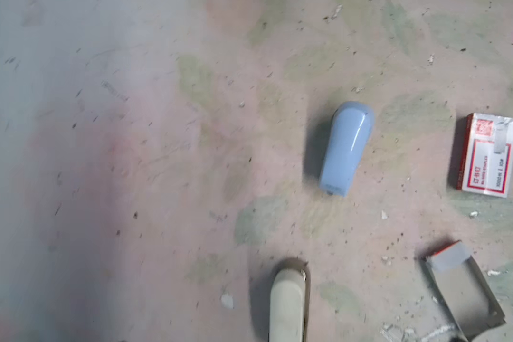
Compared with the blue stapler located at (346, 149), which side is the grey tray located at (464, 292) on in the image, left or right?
Right

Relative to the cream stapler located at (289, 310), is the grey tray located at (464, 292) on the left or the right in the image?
Right

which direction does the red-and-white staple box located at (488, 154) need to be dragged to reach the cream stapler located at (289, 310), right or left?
Left

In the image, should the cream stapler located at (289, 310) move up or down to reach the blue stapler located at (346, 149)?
Up

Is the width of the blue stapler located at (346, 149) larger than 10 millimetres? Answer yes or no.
Yes

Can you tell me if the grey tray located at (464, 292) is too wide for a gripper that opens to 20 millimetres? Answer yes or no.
Yes

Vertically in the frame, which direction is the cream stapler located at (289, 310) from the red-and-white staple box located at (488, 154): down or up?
Down

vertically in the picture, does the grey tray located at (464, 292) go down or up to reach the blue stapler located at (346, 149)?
Up

